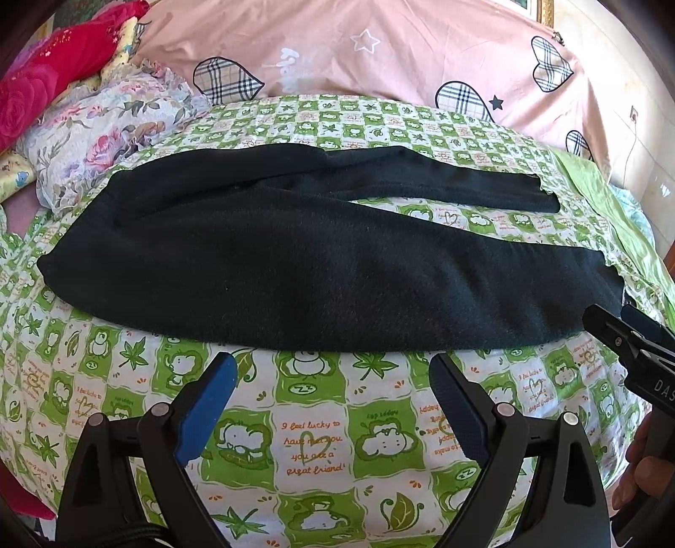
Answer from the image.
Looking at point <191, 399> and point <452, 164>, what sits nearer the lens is point <191, 399>.
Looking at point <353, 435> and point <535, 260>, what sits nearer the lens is point <353, 435>.
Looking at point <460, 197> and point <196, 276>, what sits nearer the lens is point <196, 276>.
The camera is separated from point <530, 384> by 141 millimeters.
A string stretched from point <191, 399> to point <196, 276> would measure 138 millimeters.
